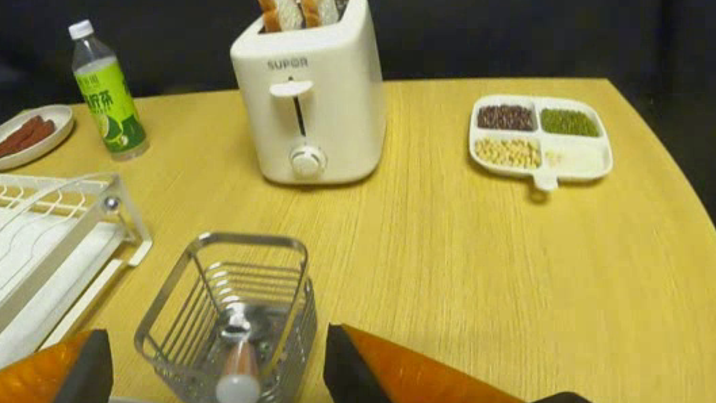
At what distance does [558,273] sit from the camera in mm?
314

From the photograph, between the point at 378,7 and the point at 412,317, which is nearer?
the point at 412,317

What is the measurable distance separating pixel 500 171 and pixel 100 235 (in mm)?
381

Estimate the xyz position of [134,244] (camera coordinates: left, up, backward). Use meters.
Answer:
(0.207, -0.050, -0.378)

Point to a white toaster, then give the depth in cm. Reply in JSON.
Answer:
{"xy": [309, 93], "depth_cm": 36.0}

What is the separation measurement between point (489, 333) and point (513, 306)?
0.102ft

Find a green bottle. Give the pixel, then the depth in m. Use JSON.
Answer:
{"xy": [107, 93], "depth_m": 0.454}

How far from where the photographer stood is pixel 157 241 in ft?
1.259

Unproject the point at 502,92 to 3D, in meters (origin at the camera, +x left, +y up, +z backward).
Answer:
(-0.204, 0.158, -0.563)

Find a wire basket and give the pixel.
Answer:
(232, 325)

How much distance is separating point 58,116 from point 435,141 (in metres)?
0.641

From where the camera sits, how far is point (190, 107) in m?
0.636

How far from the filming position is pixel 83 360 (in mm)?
105

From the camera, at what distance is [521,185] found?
40.4cm

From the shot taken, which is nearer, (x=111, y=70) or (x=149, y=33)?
(x=111, y=70)

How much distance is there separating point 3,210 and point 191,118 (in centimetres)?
31.1

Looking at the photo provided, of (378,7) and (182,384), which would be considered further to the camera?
(378,7)

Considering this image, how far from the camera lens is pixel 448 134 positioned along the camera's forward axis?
49.2 cm

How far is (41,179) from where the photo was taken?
36.6 centimetres

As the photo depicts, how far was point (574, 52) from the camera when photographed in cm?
67.9
